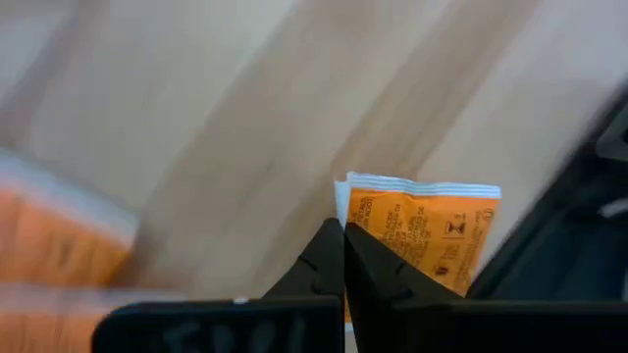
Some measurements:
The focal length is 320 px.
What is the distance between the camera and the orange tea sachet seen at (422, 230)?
~11.5 cm
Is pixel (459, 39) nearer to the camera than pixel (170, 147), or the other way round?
pixel (170, 147)
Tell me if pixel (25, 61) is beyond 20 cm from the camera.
nope
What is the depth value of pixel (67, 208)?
~10.4 cm
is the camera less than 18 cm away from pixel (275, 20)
yep
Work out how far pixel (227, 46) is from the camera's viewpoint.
~10.7 cm
